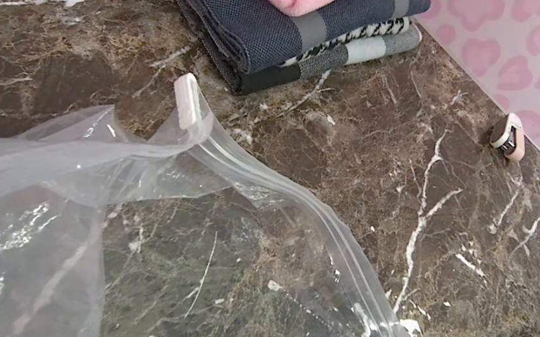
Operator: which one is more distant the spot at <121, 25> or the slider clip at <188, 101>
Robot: The spot at <121, 25>.
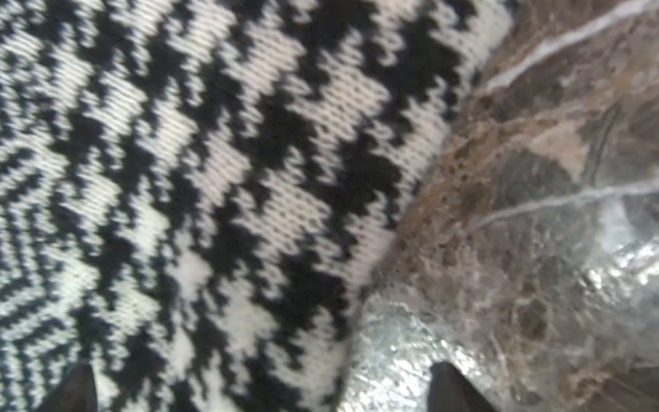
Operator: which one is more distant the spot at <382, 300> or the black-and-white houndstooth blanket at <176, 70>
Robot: The spot at <382, 300>.
